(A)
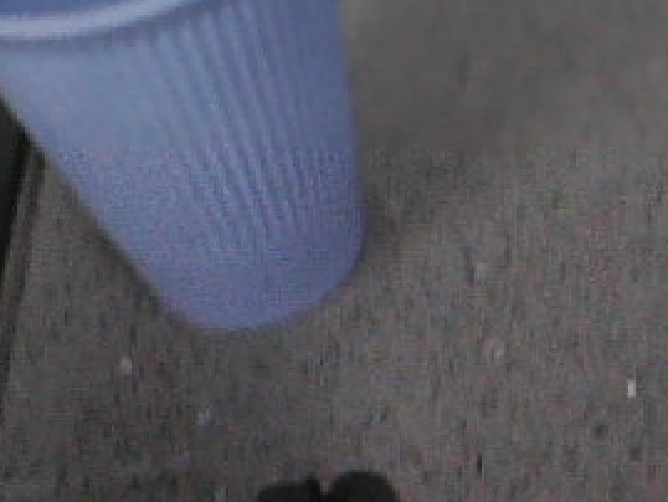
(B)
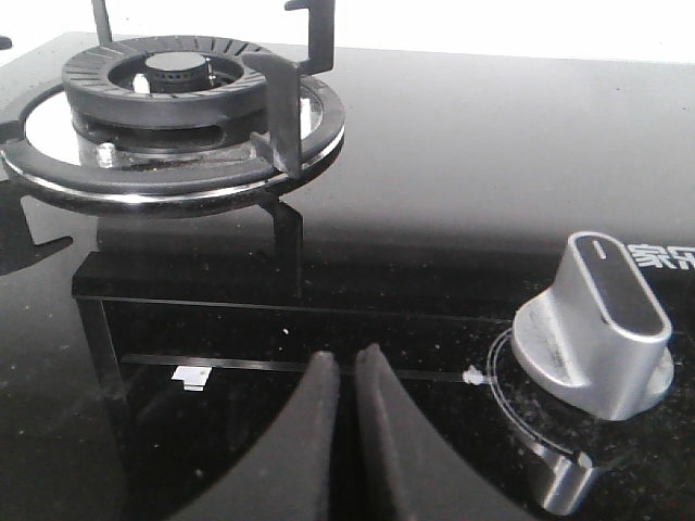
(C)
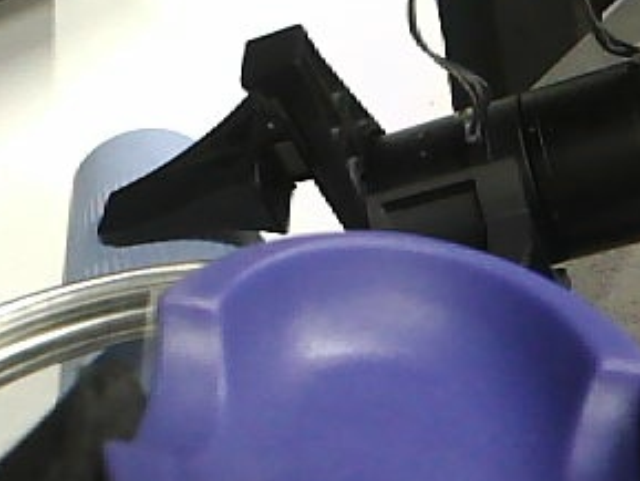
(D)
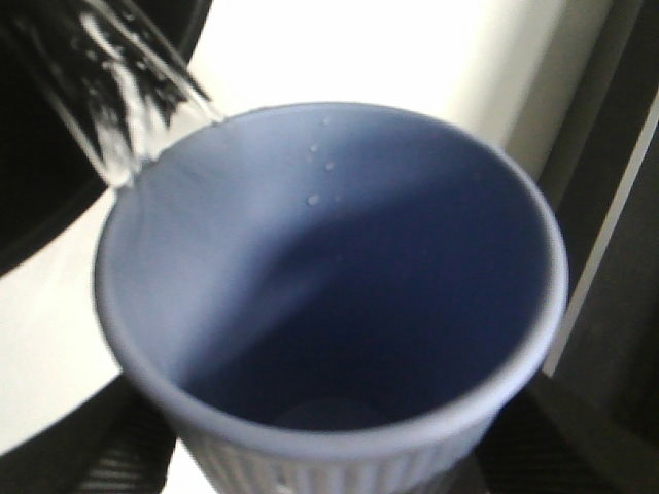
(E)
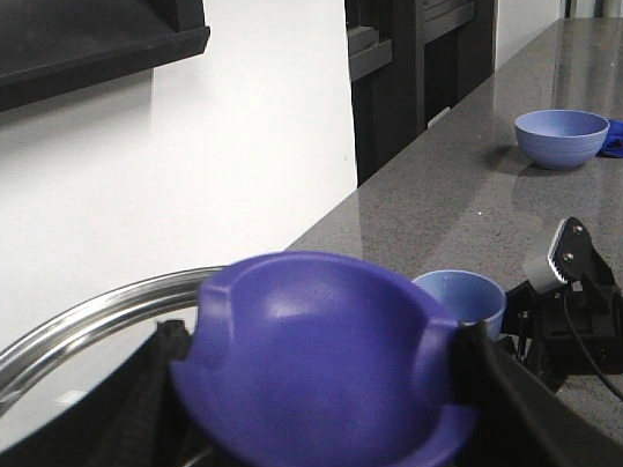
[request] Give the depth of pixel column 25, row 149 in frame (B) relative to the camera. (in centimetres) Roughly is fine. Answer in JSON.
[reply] {"value_cm": 27}
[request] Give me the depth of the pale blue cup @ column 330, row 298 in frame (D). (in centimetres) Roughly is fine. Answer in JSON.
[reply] {"value_cm": 16}
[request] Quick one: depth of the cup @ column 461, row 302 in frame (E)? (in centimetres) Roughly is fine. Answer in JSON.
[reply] {"value_cm": 52}
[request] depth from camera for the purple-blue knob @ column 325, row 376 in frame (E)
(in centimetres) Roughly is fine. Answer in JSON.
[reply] {"value_cm": 12}
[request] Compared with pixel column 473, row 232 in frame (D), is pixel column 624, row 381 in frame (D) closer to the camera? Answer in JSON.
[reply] {"value": false}
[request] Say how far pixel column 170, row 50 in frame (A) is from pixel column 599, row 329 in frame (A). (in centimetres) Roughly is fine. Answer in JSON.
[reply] {"value_cm": 12}
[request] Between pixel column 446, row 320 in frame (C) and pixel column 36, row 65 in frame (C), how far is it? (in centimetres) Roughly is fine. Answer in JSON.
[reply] {"value_cm": 49}
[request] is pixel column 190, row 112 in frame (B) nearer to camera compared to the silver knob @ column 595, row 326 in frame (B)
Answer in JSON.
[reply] {"value": false}
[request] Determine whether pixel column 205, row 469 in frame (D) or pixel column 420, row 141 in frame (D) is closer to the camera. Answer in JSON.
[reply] {"value": "pixel column 205, row 469 in frame (D)"}
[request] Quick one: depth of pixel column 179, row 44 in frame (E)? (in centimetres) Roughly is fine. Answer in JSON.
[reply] {"value_cm": 47}
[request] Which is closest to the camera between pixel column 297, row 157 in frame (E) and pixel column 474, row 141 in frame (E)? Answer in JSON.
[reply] {"value": "pixel column 297, row 157 in frame (E)"}
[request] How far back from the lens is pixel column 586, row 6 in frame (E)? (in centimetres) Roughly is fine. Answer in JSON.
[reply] {"value_cm": 225}
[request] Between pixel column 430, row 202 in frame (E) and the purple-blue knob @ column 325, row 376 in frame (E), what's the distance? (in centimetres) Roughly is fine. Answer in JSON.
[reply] {"value_cm": 79}
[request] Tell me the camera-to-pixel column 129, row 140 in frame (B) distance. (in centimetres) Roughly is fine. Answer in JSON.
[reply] {"value_cm": 28}
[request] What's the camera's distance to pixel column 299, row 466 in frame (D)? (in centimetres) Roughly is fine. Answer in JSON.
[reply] {"value_cm": 7}
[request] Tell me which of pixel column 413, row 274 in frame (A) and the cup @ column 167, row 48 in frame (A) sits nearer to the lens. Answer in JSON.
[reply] {"value": "cup @ column 167, row 48 in frame (A)"}
